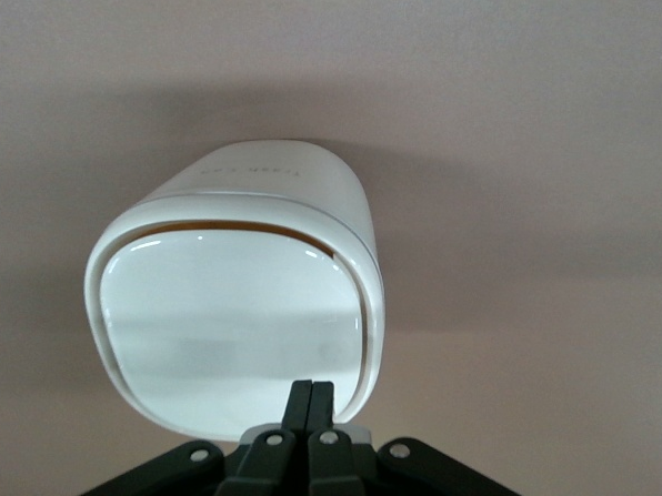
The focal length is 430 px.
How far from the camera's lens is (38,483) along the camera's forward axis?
47.1 centimetres

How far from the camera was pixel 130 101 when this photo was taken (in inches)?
10.94

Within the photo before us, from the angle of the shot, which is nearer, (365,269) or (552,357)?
(365,269)

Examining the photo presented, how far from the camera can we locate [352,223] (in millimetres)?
192

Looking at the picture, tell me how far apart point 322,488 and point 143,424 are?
15.92 inches

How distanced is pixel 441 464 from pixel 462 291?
0.248 meters

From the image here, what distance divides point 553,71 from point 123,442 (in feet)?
1.621

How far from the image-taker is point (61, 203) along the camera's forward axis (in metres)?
0.315

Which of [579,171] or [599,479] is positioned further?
[599,479]

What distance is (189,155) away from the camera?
29.3 centimetres

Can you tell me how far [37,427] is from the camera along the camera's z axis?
1.410 ft

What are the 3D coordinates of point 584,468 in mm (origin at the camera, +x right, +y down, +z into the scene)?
(257, 224, 422)

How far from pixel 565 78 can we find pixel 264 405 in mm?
257

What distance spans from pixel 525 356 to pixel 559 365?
32mm

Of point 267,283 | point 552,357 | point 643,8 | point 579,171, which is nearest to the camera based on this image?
point 267,283

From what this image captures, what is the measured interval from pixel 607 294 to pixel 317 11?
0.295m

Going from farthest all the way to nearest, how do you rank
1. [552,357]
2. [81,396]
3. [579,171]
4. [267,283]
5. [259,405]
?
[81,396] > [552,357] > [579,171] > [259,405] > [267,283]

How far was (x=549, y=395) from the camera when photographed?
1.239ft

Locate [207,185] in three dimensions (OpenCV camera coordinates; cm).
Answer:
(-5.5, -2.8, 19.0)

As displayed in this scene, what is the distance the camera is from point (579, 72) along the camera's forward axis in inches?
10.04

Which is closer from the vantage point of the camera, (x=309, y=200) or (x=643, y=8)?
(x=309, y=200)

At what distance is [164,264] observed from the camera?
0.175 metres

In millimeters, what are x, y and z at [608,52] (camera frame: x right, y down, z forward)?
(166, -117, 249)
